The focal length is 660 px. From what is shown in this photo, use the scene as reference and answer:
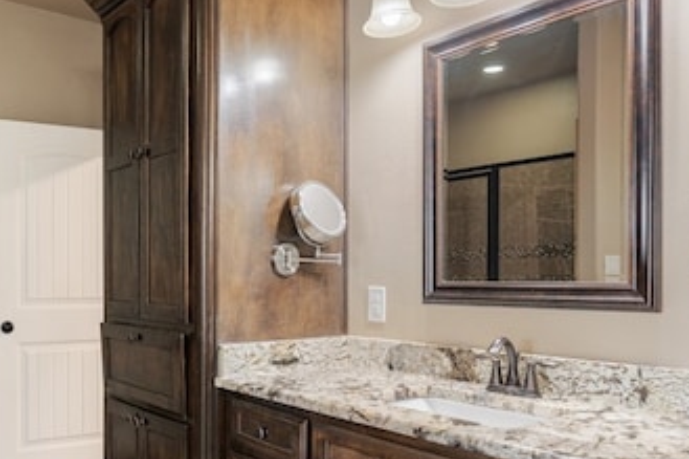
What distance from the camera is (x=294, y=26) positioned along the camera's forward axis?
239 cm

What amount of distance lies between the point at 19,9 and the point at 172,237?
2.32 metres

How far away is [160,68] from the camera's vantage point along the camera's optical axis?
231cm

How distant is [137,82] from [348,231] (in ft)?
3.14

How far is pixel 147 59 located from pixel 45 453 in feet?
7.77

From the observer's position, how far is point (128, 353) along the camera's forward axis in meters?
2.41

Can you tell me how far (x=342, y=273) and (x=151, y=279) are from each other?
2.33 feet

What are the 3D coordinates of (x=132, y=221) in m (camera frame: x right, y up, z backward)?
(-0.79, 0.03, -2.40)

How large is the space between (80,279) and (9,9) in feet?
5.11

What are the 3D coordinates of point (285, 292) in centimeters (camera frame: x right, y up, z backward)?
(-21, -22, -229)

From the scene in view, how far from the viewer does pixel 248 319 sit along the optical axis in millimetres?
2155

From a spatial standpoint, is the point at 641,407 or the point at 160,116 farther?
the point at 160,116

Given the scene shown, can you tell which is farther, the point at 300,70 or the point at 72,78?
the point at 72,78

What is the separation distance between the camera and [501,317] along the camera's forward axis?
6.76 feet

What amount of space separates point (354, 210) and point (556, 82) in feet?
2.67

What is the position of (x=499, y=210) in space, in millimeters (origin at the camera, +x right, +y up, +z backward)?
(454, 48, -2092)

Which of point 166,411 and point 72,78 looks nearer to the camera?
point 166,411

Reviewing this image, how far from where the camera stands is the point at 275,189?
7.46 feet

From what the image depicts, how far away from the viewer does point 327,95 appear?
2.49 m

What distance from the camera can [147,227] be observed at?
2.31 m

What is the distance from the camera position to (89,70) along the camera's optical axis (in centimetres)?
391

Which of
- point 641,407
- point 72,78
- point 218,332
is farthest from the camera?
point 72,78

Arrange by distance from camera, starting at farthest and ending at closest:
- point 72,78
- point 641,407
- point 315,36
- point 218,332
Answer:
point 72,78, point 315,36, point 218,332, point 641,407
